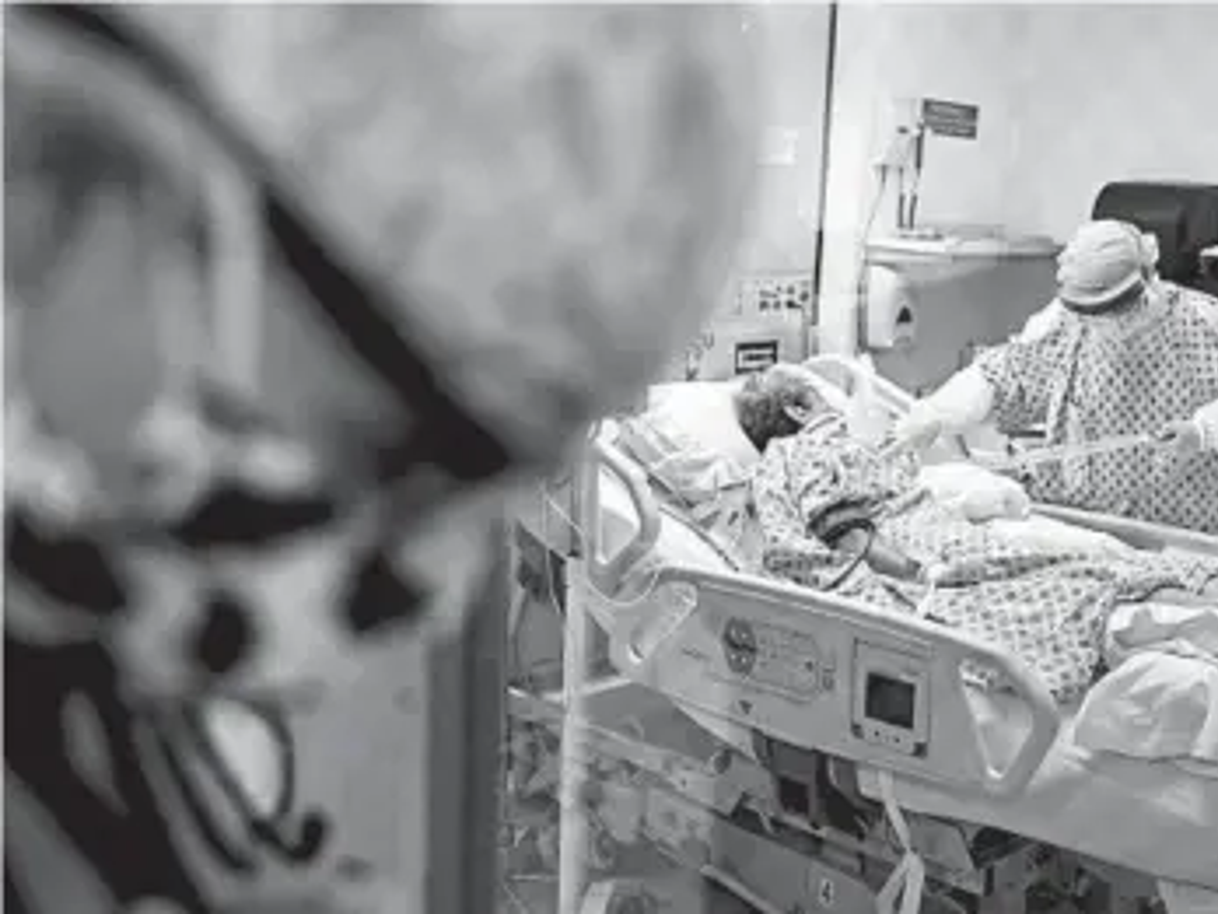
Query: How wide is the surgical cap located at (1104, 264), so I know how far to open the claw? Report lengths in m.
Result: I'd say 0.215 m.
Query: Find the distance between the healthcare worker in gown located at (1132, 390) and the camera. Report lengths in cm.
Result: About 479.6 cm.
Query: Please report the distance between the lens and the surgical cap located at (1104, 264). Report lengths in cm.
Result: About 469.6 cm from the camera.
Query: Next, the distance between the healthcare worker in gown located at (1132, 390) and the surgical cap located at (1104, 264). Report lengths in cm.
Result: About 29.2 cm.
